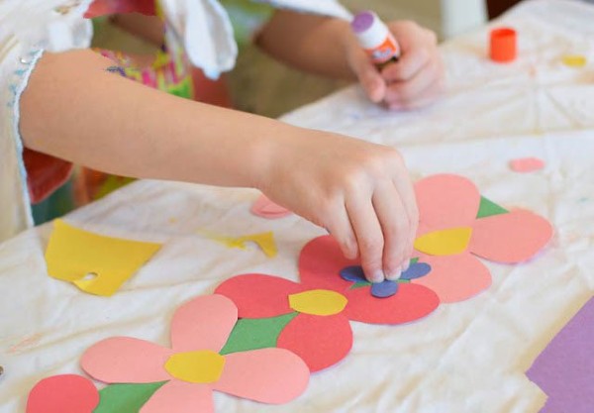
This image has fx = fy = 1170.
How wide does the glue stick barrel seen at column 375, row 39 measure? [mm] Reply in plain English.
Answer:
A gripper closing on the glue stick barrel seen at column 375, row 39 needs an opening of about 24 millimetres.
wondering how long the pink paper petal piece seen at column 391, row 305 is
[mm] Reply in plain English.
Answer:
The longest side of the pink paper petal piece seen at column 391, row 305 is approximately 54 millimetres.
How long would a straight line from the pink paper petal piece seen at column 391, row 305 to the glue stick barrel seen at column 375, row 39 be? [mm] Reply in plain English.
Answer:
Going straight from the pink paper petal piece seen at column 391, row 305 to the glue stick barrel seen at column 375, row 39 covers 266 millimetres.
